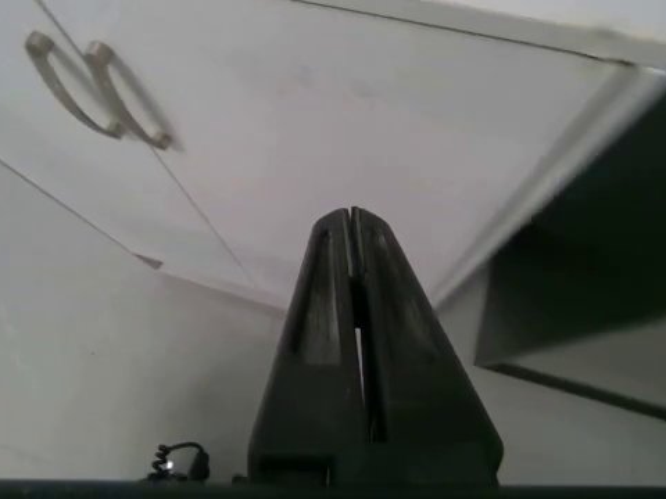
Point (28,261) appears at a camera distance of 43.0 inches.
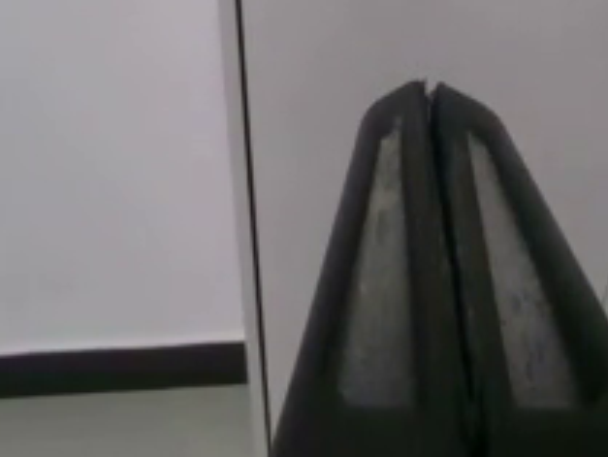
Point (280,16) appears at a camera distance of 20.2 inches.
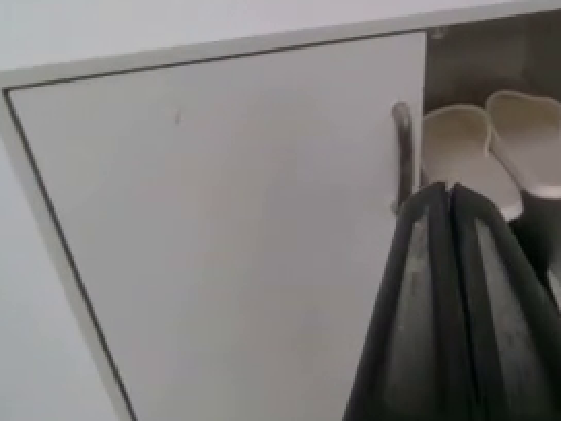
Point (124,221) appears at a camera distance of 18.7 inches.
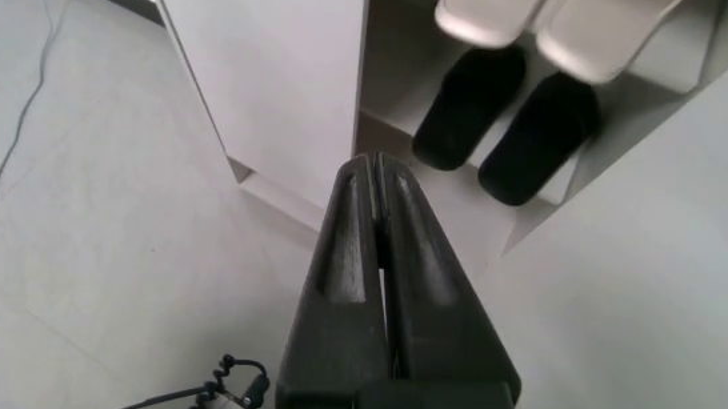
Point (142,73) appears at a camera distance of 44.7 inches.
